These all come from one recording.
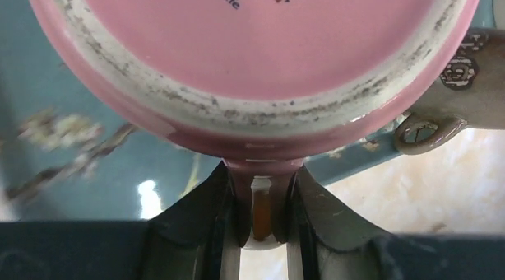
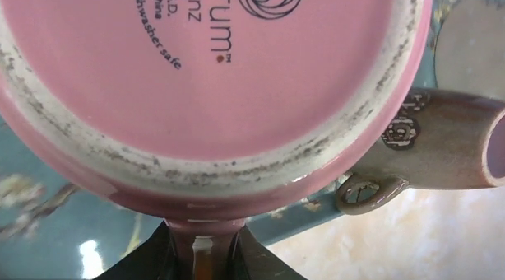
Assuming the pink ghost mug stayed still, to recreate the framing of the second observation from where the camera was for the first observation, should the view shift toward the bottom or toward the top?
Toward the top
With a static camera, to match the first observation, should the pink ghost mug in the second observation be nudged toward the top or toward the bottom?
Toward the top
